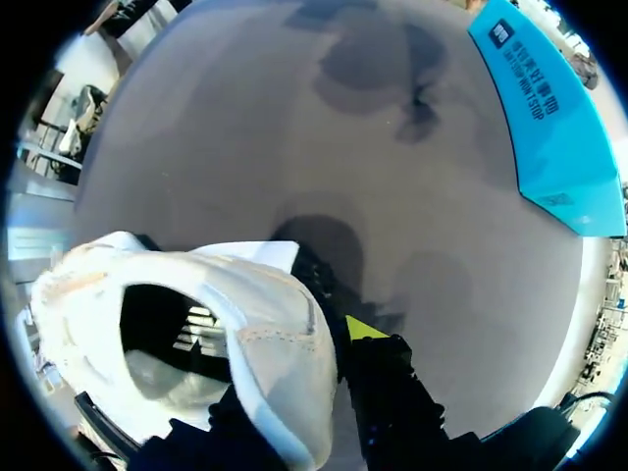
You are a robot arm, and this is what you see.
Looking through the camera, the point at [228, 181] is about 14 centimetres away.
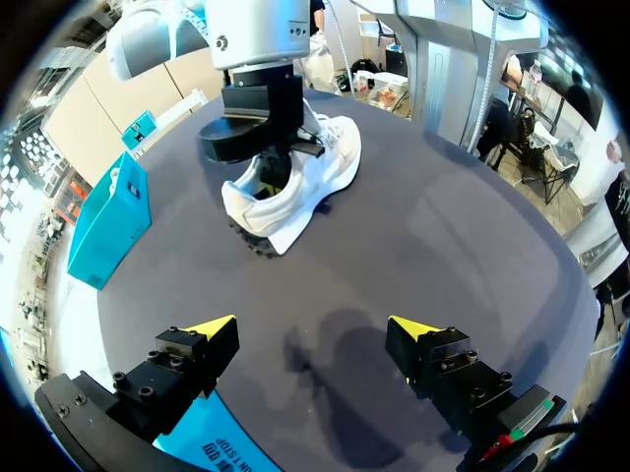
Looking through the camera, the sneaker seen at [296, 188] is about 25 centimetres away.
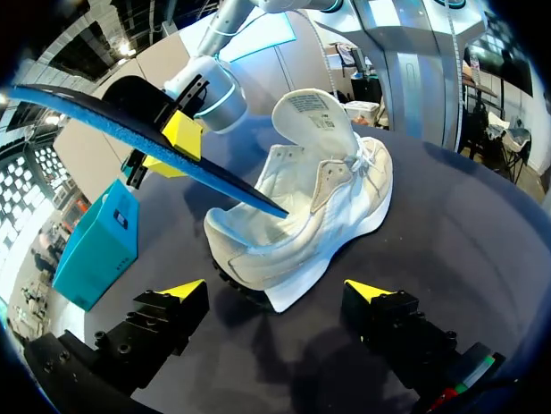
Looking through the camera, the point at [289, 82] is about 206 centimetres away.
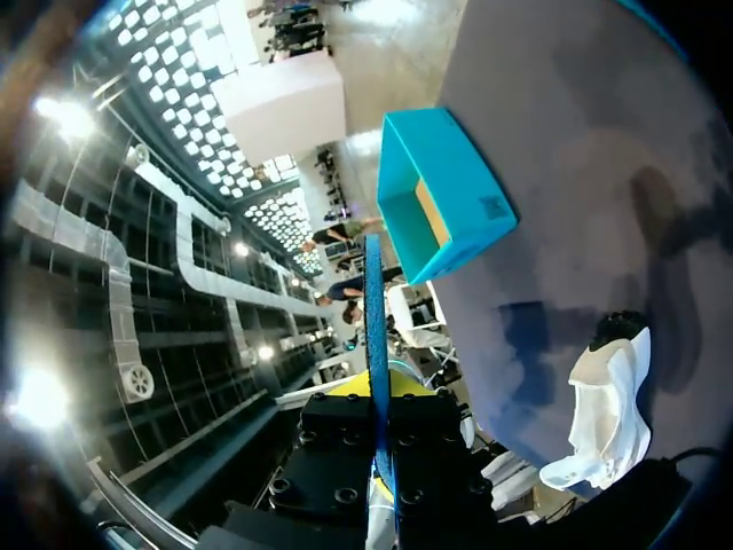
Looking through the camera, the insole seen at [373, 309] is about 9 centimetres away.
